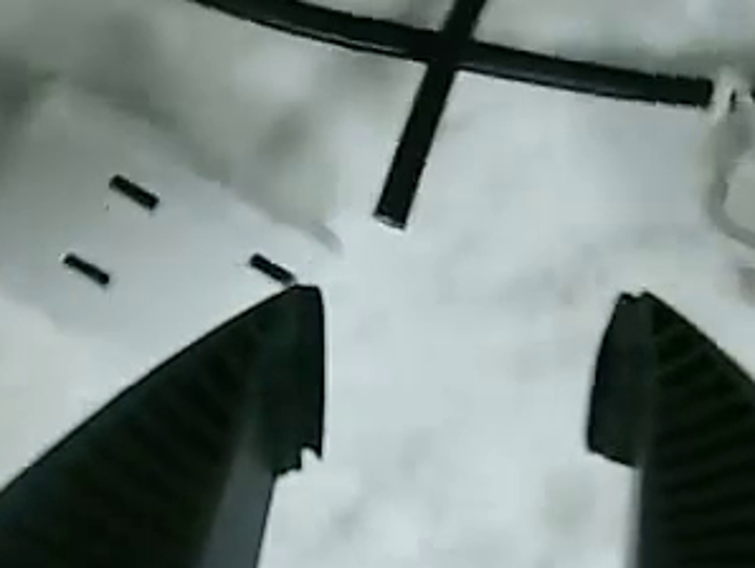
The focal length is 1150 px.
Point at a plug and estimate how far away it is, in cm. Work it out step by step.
Position in the image: (92, 219)
Edges: (69, 326), (181, 151)
Size in pixels = √((181 − 69)² + (326 − 151)²) = 208 px
Actual size ≈ 3.0 cm
Distance from the camera = focal length × actual size ÷ size in pixels = 1150 × 3.0 ÷ 208 = 16.6 cm
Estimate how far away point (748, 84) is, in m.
0.195
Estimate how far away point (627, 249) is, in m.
0.196
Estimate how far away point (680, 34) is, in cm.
19.6
